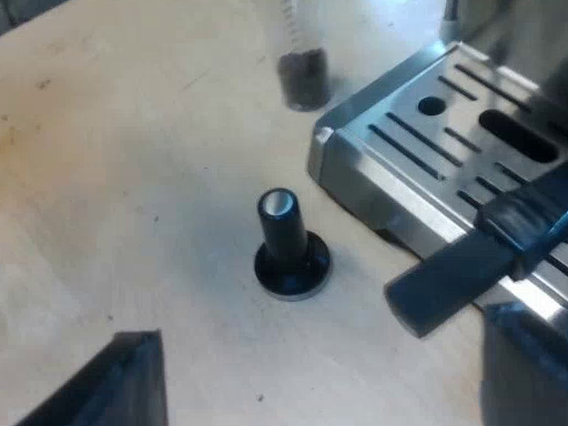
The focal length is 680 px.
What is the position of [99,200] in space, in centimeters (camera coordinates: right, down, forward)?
(-13.7, -0.9, 51.1)

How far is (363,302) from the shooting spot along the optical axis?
423 millimetres

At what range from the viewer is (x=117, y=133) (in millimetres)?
554

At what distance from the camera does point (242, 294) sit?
44.0 cm

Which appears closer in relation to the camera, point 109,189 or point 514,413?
point 514,413

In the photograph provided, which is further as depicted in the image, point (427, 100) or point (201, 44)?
point (201, 44)

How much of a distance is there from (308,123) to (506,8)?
0.171m

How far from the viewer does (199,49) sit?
607mm

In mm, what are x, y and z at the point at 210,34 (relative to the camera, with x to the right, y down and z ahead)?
(-66, -161, 617)

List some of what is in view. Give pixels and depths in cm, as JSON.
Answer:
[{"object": "dark handle", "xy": [523, 215], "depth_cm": 25.2}, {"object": "tamper", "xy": [293, 247], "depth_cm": 41.3}]

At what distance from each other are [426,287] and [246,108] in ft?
1.105

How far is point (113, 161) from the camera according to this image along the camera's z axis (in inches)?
21.07

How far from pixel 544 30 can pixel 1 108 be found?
1.445ft

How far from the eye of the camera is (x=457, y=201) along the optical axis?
0.392 meters

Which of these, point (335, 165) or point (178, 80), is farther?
point (178, 80)

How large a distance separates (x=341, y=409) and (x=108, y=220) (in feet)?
0.732

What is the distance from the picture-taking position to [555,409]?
0.290ft

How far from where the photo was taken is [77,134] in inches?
22.05
